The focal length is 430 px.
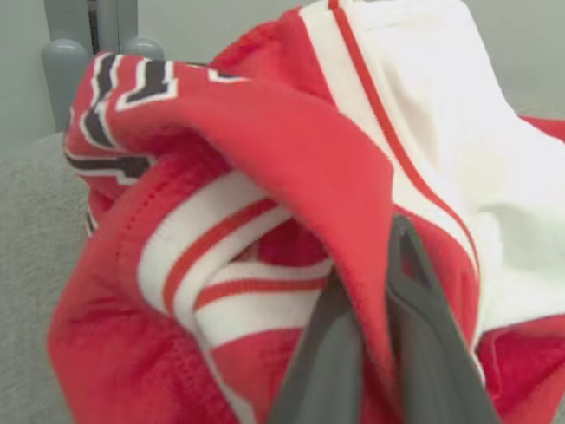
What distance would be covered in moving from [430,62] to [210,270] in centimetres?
9.4

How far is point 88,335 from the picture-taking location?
116mm

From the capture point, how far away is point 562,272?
117 millimetres

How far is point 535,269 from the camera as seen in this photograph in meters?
0.117

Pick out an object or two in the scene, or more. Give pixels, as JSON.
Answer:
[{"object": "lettered jersey", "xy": [296, 166]}]

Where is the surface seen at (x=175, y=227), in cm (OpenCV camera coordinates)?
(-2.3, 0.3, 9.9)

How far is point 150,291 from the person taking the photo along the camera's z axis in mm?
100

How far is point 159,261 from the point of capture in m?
0.098

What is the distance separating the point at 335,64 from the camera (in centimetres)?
12.6

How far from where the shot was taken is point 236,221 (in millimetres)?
96

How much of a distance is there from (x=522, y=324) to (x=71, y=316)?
4.97 inches

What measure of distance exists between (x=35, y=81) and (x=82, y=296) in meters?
0.431

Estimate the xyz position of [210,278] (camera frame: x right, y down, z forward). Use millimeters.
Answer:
(-15, 14, 96)

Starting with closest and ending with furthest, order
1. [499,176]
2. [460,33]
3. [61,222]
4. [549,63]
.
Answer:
[499,176], [460,33], [61,222], [549,63]

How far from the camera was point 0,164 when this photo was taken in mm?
229

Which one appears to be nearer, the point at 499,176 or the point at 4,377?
the point at 499,176

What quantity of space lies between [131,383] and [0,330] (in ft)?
0.271
